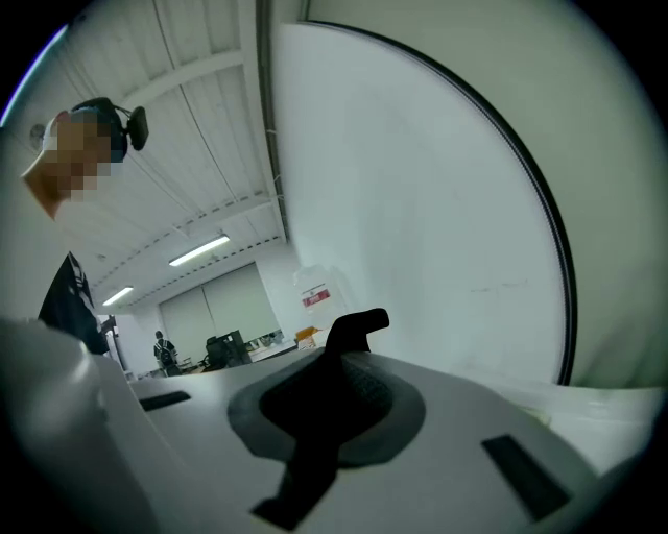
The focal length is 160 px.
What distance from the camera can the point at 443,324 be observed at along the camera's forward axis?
1.093 ft

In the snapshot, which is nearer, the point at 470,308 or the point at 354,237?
the point at 470,308

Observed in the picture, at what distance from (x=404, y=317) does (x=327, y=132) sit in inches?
28.92

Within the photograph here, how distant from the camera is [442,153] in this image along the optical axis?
0.197 meters

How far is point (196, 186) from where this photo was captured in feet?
4.728

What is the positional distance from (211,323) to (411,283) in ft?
15.179

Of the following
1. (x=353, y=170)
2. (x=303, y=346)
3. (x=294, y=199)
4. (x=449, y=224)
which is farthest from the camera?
(x=303, y=346)

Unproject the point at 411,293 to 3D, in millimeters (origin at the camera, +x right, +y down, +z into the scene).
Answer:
(224, 72, 420)

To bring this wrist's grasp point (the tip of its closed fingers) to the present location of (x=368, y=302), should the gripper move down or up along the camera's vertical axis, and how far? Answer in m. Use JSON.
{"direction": "down", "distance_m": 0.112}

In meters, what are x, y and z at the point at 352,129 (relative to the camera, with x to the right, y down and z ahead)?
(0.055, -0.403, 0.370)

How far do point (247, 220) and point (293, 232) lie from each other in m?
1.001

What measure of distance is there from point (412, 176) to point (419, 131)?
0.290 feet

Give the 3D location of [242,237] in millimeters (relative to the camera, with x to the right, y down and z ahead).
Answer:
(-1949, -668, 3081)

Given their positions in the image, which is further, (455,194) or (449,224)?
(449,224)

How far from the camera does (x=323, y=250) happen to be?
119.2 cm

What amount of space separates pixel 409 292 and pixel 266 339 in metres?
3.900

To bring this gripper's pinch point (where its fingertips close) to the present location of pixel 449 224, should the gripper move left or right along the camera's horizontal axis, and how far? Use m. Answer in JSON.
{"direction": "right", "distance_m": 0.219}

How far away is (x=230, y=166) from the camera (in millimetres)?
1467

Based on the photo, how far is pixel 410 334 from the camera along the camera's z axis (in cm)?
48.1

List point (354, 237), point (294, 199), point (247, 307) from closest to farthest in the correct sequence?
point (354, 237) < point (294, 199) < point (247, 307)

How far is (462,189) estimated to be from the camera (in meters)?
0.195

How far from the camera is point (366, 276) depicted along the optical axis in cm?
66.2

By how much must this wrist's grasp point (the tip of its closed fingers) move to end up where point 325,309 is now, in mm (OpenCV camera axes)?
(-50, 226, 942)

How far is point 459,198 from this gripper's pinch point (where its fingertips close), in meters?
0.291

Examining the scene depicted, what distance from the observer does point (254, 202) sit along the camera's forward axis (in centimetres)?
214.9

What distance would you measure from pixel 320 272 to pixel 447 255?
34.94 inches
